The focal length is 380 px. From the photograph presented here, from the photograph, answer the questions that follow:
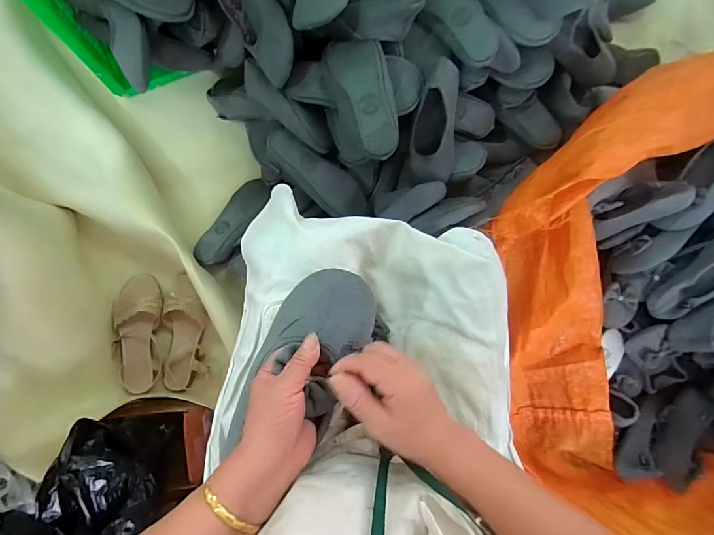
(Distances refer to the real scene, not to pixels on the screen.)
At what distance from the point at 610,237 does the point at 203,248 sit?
86.6cm

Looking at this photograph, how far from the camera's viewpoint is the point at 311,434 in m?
0.351

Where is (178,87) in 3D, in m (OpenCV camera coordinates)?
(-0.391, -0.390, 0.832)

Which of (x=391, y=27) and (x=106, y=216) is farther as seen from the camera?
(x=106, y=216)

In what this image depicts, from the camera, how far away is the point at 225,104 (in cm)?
79.3

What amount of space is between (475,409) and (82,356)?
2.431 ft

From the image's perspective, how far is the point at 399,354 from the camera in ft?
1.168

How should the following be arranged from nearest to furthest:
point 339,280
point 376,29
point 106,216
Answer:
point 339,280 < point 376,29 < point 106,216

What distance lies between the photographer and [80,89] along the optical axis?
2.531 ft

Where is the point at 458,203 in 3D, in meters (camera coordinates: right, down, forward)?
(0.199, -0.127, 0.791)

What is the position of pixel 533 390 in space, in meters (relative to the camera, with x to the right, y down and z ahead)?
(0.394, 0.277, 0.876)

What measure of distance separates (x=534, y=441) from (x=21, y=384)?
3.480ft

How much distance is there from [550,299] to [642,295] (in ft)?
0.721

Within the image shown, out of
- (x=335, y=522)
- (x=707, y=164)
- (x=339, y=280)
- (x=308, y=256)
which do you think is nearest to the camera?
(x=335, y=522)

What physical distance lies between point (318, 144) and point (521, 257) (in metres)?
0.489

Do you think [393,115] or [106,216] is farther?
[106,216]

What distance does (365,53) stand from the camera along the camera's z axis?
67.2cm

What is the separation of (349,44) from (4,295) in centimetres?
72.9

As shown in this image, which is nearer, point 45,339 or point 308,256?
point 308,256

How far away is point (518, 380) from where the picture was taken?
0.886 metres

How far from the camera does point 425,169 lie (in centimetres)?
79.7

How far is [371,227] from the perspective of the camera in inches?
19.27

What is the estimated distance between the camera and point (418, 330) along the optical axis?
1.519 feet
